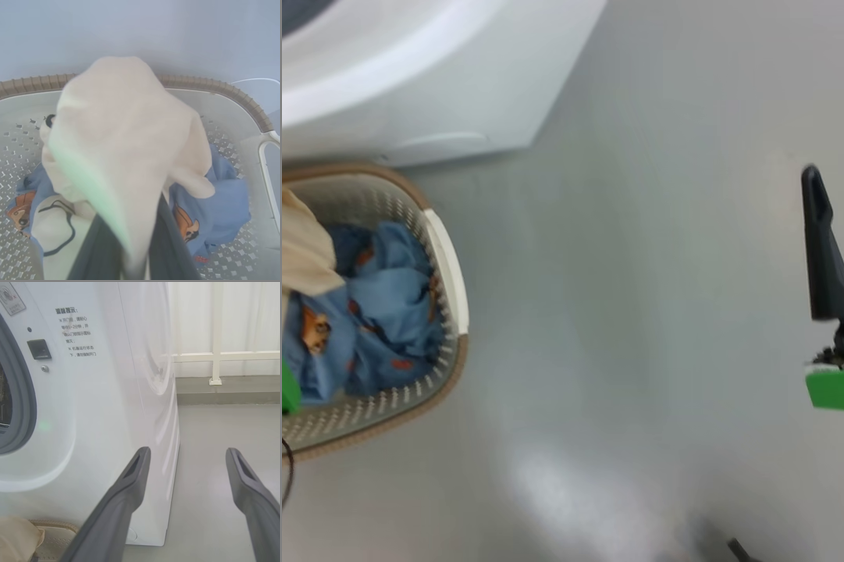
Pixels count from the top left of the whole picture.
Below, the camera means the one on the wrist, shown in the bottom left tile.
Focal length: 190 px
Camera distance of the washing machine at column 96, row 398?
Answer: Approximately 250 mm.
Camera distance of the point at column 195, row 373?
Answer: Approximately 1153 mm.
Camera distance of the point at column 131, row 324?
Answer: Approximately 255 mm.
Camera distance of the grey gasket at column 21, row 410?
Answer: Approximately 313 mm.
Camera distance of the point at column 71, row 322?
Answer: Approximately 212 mm.
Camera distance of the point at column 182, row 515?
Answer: Approximately 507 mm.
